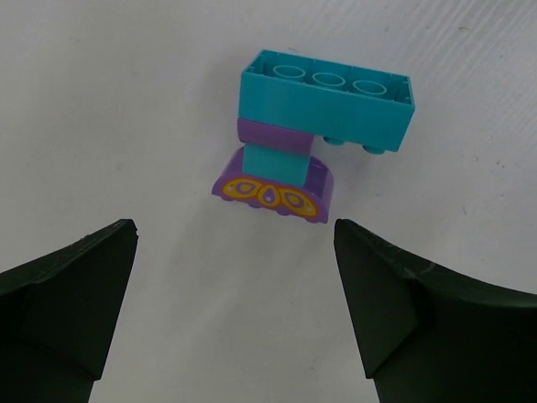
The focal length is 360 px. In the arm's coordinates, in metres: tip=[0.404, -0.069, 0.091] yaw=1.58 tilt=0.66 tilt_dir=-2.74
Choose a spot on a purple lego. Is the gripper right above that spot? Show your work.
Purple lego: pixel (308, 201)
Going straight down, the gripper lands at: (254, 201)
Error right in the image ~ 0.027 m
Error up in the image ~ 0.002 m
Image right, in the arm's axes = (cos(yaw), sin(yaw)) = (cos(1.58), sin(1.58)) = (-0.009, 1.000)
Image up, in the arm's axes = (-sin(yaw), cos(yaw)) = (-1.000, -0.009)
Move = error right * image right + error up * image up = 0.027 * (-0.009, 1.000) + 0.002 * (-1.000, -0.009) = (-0.002, 0.027) m
Target = tip + move = (0.404, -0.069) + (-0.002, 0.027) = (0.402, -0.042) m
Length of the move = sqrt((-0.002)**2 + 0.027**2) = 0.027 m
Lined up (within 0.02 m)? 0.027 >= 0.02, so no
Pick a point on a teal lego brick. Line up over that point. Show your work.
Teal lego brick: pixel (342, 103)
Going straight down, the gripper lands at: (254, 201)
Error right in the image ~ 0.041 m
Error up in the image ~ 0.051 m
Image right, in the arm's axes = (cos(yaw), sin(yaw)) = (cos(1.58), sin(1.58)) = (-0.009, 1.000)
Image up, in the arm's axes = (-sin(yaw), cos(yaw)) = (-1.000, -0.009)
Move = error right * image right + error up * image up = 0.041 * (-0.009, 1.000) + 0.051 * (-1.000, -0.009) = (-0.051, 0.041) m
Target = tip + move = (0.404, -0.069) + (-0.051, 0.041) = (0.353, -0.028) m
Length of the move = sqrt((-0.051)**2 + 0.041**2) = 0.065 m
Lined up before moving (within 0.02 m)? 0.065 >= 0.02, so no
